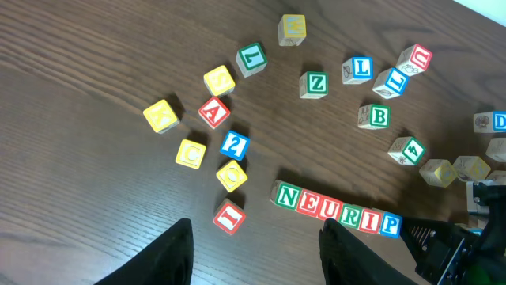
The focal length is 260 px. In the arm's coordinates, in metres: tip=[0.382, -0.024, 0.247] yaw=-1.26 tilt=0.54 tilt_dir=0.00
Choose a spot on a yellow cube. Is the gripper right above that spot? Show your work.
Yellow cube: pixel (231, 175)
Where the gripper would land: (219, 180)
Offset right in the picture ≈ 0.014 m
Offset up in the picture ≈ 0.006 m
Picture right, in the arm's axes = (cos(yaw), sin(yaw)) = (cos(-1.26), sin(-1.26)) = (0.306, -0.952)
Picture up, in the arm's axes = (-sin(yaw), cos(yaw)) = (0.952, 0.306)
Move = offset right × picture right + offset up × picture up = 0.014 × (0.306, -0.952) + 0.006 × (0.952, 0.306) = (0.010, -0.011) m
New position = tip + move = (0.382, -0.024) + (0.010, -0.011) = (0.392, -0.035) m
Distance to move = √(0.010² + (-0.011)²) = 0.015 m
Lined up (within 0.02 m)? 0.015 < 0.02, so yes
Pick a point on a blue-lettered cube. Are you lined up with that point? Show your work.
Blue-lettered cube: pixel (357, 70)
Where the gripper would land: (219, 180)
Offset right in the picture ≈ 0.183 m
Offset up in the picture ≈ 0.149 m
Picture right, in the arm's axes = (cos(yaw), sin(yaw)) = (cos(-1.26), sin(-1.26)) = (0.306, -0.952)
Picture up, in the arm's axes = (-sin(yaw), cos(yaw)) = (0.952, 0.306)
Move = offset right × picture right + offset up × picture up = 0.183 × (0.306, -0.952) + 0.149 × (0.952, 0.306) = (0.198, -0.129) m
New position = tip + move = (0.382, -0.024) + (0.198, -0.129) = (0.580, -0.153) m
Distance to move = √(0.198² + (-0.129)²) = 0.236 m
Lined up (within 0.02 m)? 0.236 ≥ 0.02, so no
